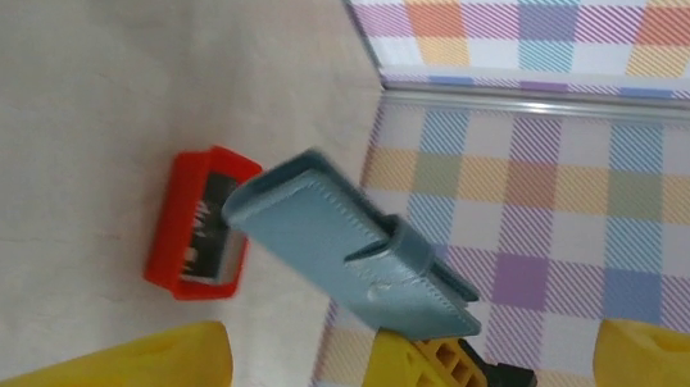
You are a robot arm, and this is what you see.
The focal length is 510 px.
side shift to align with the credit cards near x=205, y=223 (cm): left by 17
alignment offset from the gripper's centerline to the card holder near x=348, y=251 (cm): left by 2 / down by 4
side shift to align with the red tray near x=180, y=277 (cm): left by 19
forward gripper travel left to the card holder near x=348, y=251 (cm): 7
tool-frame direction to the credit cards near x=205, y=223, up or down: down
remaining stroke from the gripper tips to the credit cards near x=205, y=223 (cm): 30
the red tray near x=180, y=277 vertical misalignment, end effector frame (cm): down by 21
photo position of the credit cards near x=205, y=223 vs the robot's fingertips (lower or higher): higher
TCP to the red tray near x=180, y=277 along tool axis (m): 0.27
